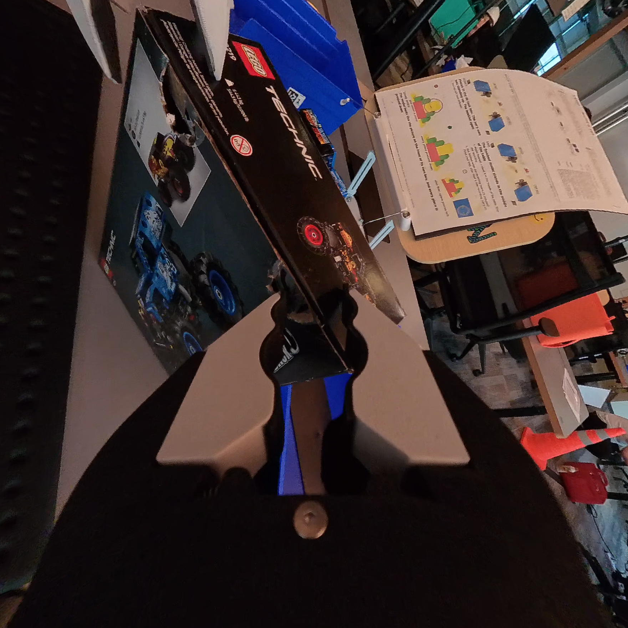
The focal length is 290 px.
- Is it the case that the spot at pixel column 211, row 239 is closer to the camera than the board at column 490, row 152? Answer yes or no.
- Yes
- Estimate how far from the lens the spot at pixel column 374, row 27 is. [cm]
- The depth is 220.1 centimetres.
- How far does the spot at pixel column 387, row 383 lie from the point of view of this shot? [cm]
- That's 8.2 centimetres.
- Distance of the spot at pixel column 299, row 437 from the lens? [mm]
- About 406 millimetres from the camera.
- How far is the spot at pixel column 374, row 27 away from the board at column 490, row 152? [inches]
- 100.8 inches or so.
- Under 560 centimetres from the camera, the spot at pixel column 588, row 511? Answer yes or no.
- Yes
